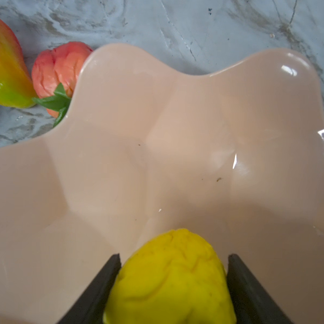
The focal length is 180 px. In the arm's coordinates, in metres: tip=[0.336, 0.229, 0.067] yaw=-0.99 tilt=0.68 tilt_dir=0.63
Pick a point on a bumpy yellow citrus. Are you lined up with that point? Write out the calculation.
Bumpy yellow citrus: pixel (172, 277)
Where the gripper would land if lowered straight down: (173, 263)
Gap right in the picture ≈ 0.001 m
Gap up in the picture ≈ 0.001 m
Picture right, in the arm's axes = (cos(yaw), sin(yaw)) = (cos(-0.99), sin(-0.99)) = (0.549, -0.836)
Picture up, in the arm's axes = (-sin(yaw), cos(yaw)) = (0.836, 0.549)
Move = gap right × picture right + gap up × picture up = 0.001 × (0.549, -0.836) + 0.001 × (0.836, 0.549) = (0.001, 0.000) m
Target = tip + move = (0.336, 0.229) + (0.001, 0.000) = (0.337, 0.229) m
Length of the move = √(0.001² + 0.000²) = 0.001 m
Lined up (within 0.02 m)? 0.001 < 0.02, so yes
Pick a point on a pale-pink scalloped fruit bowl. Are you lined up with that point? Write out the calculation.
Pale-pink scalloped fruit bowl: pixel (172, 140)
Where the gripper would land if lowered straight down: (173, 263)
Gap right in the picture ≈ -0.001 m
Gap up in the picture ≈ 0.069 m
Picture right, in the arm's axes = (cos(yaw), sin(yaw)) = (cos(-0.99), sin(-0.99)) = (0.549, -0.836)
Picture up, in the arm's axes = (-sin(yaw), cos(yaw)) = (0.836, 0.549)
Move = gap right × picture right + gap up × picture up = -0.001 × (0.549, -0.836) + 0.069 × (0.836, 0.549) = (0.057, 0.039) m
Target = tip + move = (0.336, 0.229) + (0.057, 0.039) = (0.393, 0.268) m
Length of the move = √(0.057² + 0.039²) = 0.069 m
Lined up (within 0.02 m)? 0.069 ≥ 0.02, so no
